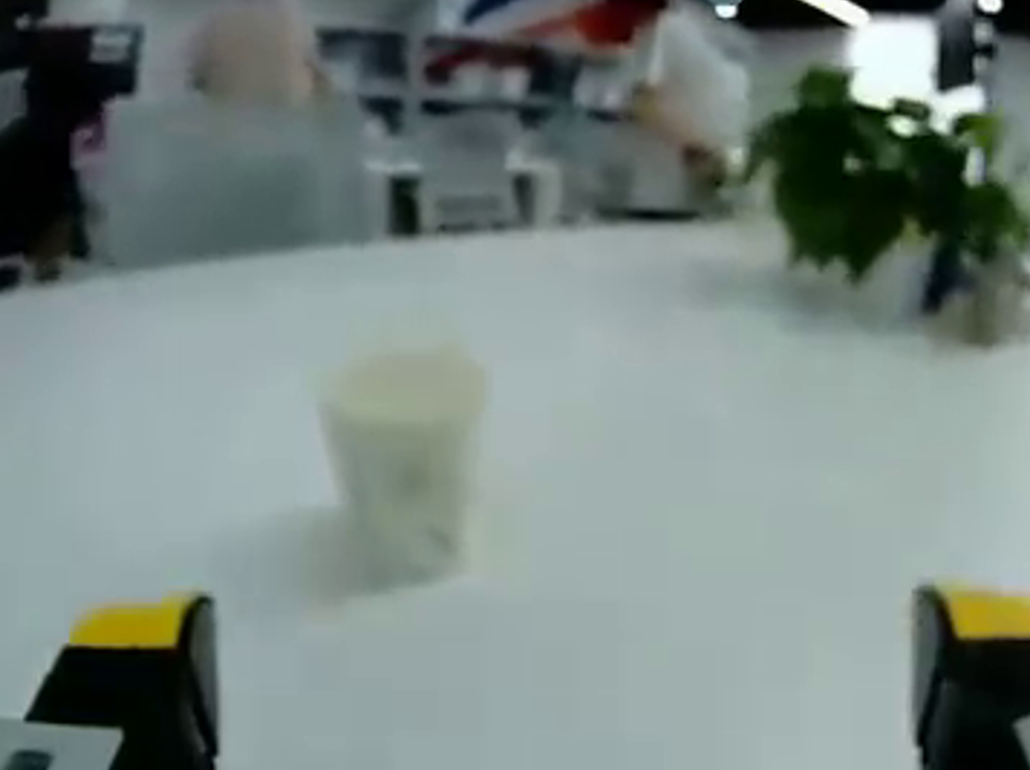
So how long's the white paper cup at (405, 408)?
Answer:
9.9 cm
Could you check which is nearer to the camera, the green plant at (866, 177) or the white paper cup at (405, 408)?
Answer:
The white paper cup
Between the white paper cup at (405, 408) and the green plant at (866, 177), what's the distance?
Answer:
56.8 cm
